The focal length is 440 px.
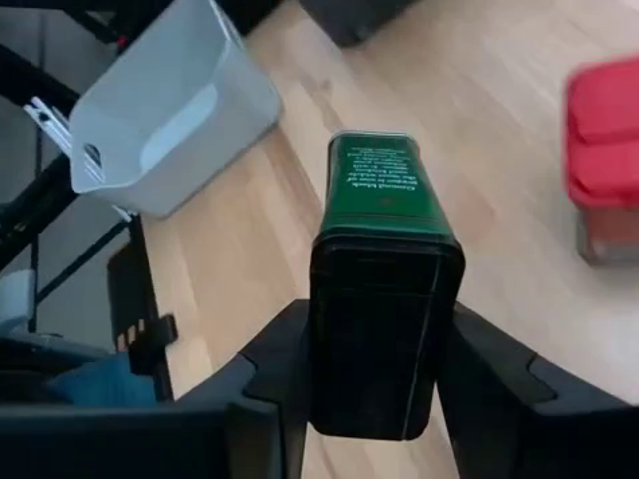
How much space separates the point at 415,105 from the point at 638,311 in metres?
0.197

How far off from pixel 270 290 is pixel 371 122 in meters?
0.151

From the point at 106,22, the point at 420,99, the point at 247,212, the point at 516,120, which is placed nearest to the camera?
the point at 516,120

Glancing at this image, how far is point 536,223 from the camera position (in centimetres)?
24.4

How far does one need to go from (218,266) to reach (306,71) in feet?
0.642

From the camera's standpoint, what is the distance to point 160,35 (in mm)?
420

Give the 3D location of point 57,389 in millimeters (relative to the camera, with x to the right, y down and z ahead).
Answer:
(-449, 257, 750)

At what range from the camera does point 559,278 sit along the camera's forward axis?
228mm

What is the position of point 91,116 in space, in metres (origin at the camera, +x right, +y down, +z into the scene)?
(-0.234, -0.127, 0.451)

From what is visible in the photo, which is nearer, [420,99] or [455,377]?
[455,377]

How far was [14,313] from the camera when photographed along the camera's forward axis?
706 mm

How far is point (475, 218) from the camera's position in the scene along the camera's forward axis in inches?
10.42

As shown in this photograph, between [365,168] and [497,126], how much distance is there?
0.653 ft

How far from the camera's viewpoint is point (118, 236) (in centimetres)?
194.4

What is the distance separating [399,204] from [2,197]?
337.4 cm

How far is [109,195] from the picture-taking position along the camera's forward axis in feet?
1.272

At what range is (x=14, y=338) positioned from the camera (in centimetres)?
85.9

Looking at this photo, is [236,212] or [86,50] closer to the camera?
[236,212]

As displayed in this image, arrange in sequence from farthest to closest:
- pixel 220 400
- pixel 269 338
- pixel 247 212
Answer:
pixel 247 212 > pixel 269 338 > pixel 220 400

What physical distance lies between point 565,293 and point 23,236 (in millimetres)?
629

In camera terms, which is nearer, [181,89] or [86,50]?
[181,89]

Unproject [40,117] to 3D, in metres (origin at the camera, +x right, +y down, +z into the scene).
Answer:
(-0.288, -0.127, 0.455)

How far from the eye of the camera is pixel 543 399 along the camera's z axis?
0.059 meters
